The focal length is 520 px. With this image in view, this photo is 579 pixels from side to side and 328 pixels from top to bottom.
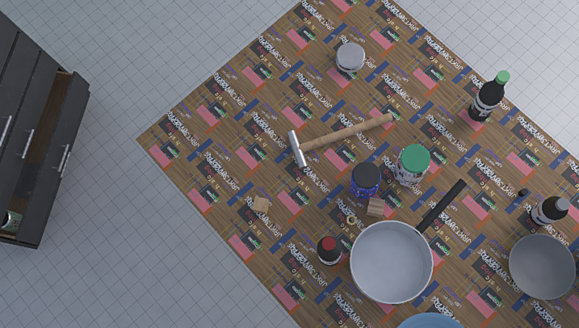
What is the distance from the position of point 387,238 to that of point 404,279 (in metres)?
0.113

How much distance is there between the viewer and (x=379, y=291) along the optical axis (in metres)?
1.343

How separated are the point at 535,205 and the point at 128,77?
5.943ft

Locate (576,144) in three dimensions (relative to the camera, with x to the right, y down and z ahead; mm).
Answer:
(1199, -83, 2142)

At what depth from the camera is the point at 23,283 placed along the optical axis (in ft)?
7.153

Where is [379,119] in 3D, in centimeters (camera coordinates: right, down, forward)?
(25.1, -12.5, 145.2)

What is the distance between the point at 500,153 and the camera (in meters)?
1.421

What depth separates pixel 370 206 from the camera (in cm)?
137.0

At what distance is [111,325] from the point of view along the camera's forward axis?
2101 millimetres

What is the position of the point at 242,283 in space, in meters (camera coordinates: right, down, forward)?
(-0.187, 0.479, 2.103)

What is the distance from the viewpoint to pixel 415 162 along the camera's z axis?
1.289 m

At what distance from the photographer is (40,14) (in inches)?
99.97

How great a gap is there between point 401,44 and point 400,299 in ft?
2.412

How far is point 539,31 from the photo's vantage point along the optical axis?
2.297 meters

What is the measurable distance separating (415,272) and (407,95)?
500 millimetres

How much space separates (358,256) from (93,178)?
1.384 metres

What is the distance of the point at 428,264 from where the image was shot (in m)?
1.286
